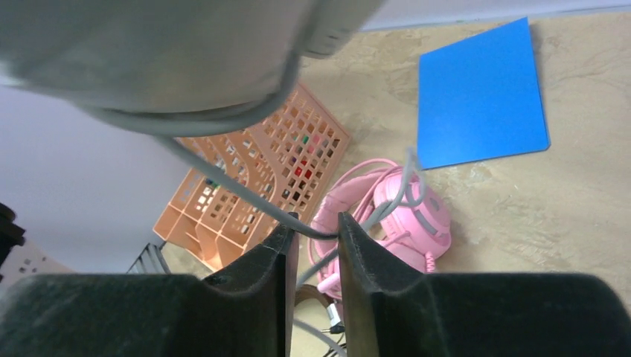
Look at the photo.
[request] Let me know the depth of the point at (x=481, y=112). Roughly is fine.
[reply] Approx. 44 cm
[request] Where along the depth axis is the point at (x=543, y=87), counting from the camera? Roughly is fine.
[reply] Approx. 41 cm
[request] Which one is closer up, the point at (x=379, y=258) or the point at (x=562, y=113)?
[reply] The point at (x=379, y=258)
